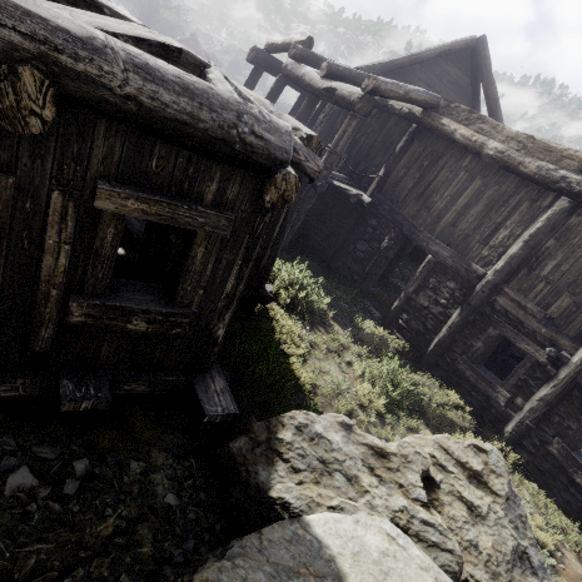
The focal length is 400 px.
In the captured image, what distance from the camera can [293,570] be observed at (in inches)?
115

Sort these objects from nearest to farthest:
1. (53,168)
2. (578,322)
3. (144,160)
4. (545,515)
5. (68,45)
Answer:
(68,45), (53,168), (144,160), (545,515), (578,322)

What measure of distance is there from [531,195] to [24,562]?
36.0 feet

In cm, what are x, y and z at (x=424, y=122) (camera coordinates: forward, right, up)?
(1204, 364, 460)

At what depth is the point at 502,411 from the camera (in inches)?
350

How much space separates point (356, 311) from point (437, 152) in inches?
188

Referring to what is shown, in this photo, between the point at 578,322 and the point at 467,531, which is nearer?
the point at 467,531

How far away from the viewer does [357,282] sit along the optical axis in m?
12.7

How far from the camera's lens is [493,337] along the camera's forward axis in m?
9.42

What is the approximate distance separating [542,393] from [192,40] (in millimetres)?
49067

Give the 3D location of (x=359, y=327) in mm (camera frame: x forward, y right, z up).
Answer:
(10439, 1726, -983)

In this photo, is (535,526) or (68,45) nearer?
(68,45)

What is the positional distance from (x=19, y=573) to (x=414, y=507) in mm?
3750

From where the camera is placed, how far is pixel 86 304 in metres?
3.65

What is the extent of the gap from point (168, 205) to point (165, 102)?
0.81 metres

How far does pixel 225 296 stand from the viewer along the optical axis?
4589mm

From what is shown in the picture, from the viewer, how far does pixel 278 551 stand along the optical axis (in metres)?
3.03

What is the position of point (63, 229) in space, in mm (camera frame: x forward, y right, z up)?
(3263, -1913, 504)

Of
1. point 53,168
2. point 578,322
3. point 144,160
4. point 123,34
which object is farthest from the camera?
point 578,322

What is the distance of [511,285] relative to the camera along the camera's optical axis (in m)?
9.47

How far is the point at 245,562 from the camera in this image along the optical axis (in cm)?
279

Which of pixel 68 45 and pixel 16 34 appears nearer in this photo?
pixel 16 34

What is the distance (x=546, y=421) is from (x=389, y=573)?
6736 mm
